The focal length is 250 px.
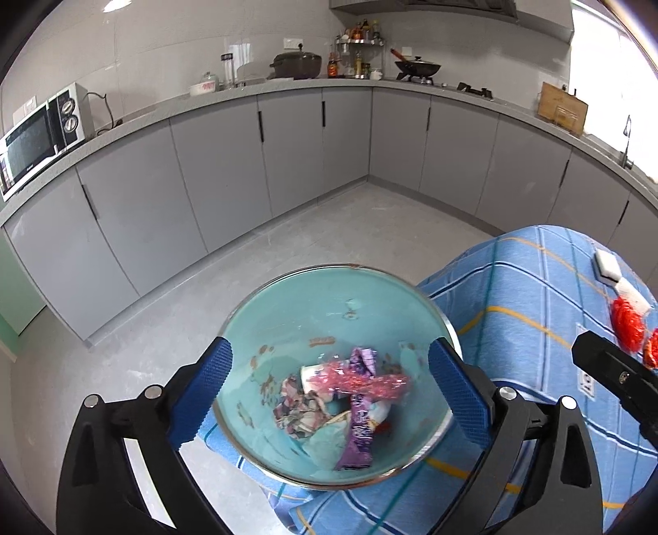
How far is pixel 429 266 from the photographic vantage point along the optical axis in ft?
3.85

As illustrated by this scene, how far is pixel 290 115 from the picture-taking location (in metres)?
1.05

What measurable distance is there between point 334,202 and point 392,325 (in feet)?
4.63

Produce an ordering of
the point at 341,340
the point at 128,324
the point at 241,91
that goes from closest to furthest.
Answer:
the point at 341,340 < the point at 241,91 < the point at 128,324

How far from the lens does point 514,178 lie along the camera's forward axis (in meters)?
1.03

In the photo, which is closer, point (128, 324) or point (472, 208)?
point (128, 324)

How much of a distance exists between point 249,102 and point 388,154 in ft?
3.30

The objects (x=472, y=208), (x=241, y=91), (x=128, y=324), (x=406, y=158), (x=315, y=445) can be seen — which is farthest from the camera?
(x=406, y=158)

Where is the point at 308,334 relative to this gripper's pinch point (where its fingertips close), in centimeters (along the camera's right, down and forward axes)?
(-2.8, 5.1, 20.8)

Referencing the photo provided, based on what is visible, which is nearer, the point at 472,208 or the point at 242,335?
the point at 242,335

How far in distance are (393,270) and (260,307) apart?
972 mm

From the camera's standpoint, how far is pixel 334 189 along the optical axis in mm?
1569

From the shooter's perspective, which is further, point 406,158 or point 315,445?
point 406,158

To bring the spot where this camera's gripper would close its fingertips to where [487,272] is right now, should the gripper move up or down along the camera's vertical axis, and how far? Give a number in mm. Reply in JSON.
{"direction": "up", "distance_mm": 33}

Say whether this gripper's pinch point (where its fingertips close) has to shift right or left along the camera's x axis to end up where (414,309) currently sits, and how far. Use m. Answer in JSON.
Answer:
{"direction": "right", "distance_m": 0.089}

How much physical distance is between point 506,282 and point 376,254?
1008 millimetres

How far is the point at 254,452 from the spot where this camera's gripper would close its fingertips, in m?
0.11

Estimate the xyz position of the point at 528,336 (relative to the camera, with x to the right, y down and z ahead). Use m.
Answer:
(0.189, 0.062, 0.181)

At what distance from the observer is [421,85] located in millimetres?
1085

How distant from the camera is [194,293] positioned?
104.6cm

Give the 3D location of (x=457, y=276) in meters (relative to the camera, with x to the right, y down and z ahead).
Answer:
(0.179, 0.007, 0.324)

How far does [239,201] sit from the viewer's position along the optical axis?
3.633ft

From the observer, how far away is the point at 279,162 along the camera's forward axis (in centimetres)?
115.8

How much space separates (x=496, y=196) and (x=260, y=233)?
134.6 centimetres

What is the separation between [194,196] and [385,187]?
1.28m

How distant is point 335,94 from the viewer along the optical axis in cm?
115.4

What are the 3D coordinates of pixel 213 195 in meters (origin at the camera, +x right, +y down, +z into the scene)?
(-0.503, -0.326, 0.985)
